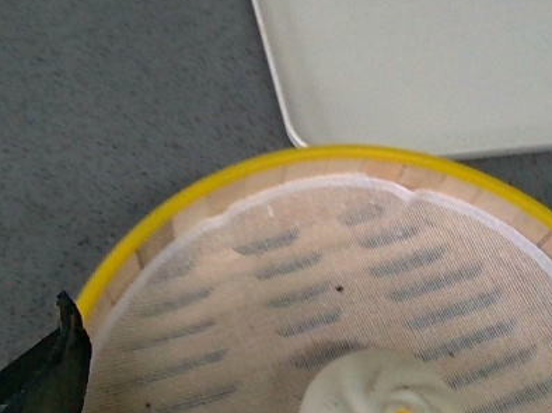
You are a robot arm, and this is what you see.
Prompt: Are my finger tips less than 0.51 meters off from the white tray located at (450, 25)? Reply YES or NO.
Response: YES

Prompt: What distance along the pointing axis separates the jaws from the yellow-rimmed wooden steamer basket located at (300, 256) in meters?
Response: 0.125 meters

